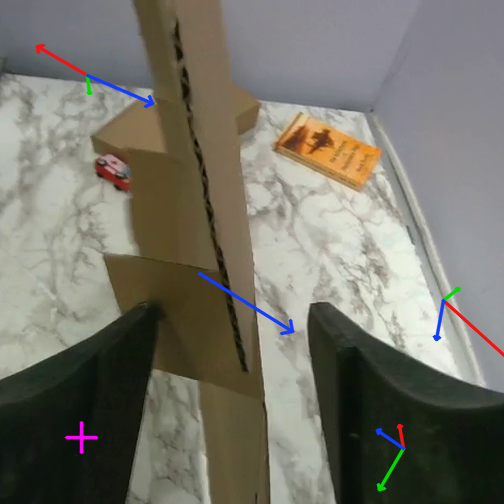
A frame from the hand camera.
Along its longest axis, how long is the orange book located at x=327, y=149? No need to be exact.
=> 178mm
